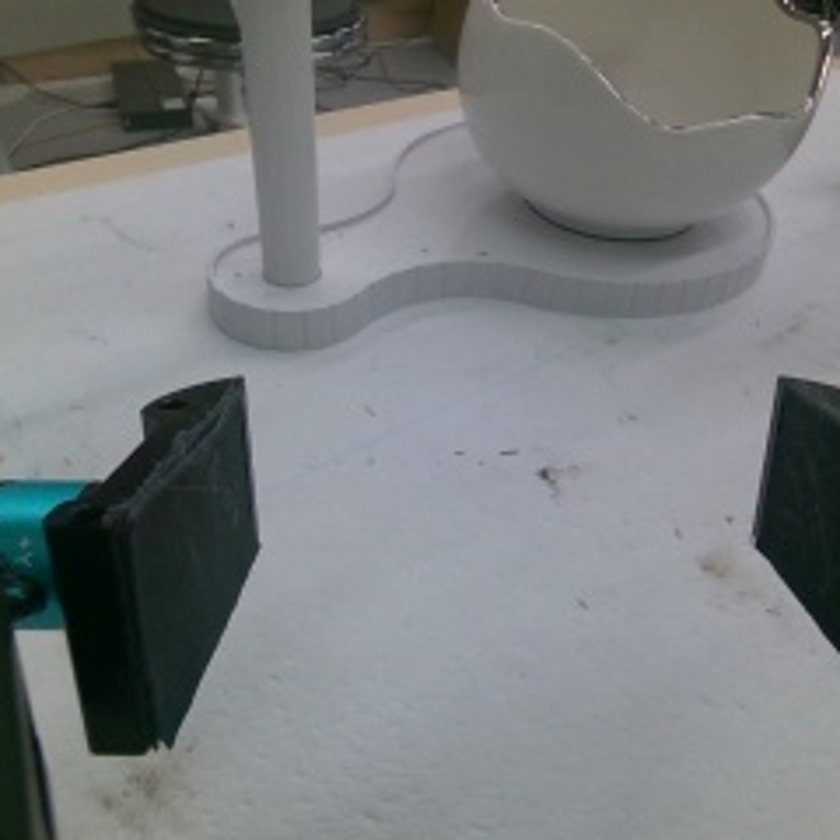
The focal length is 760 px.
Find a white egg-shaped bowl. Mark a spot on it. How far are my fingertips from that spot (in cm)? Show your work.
Where the fingertips would meet: pixel (506, 470), depth ≈ 11.4 cm
White egg-shaped bowl: pixel (586, 124), depth ≈ 25.2 cm
Ahead = object depth − fingertip depth = 25.2 − 11.4 = 13.8 cm
Right of the fingertips ≈ 3.8 cm
Down from the fingertips ≈ -10.6 cm
Total distance = √(ahead² + right² + down²) = √(13.8² + 3.8² + (-10.6)²) = 17.8 cm
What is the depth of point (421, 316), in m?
0.28
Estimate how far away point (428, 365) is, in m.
0.26
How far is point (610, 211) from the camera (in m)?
0.28
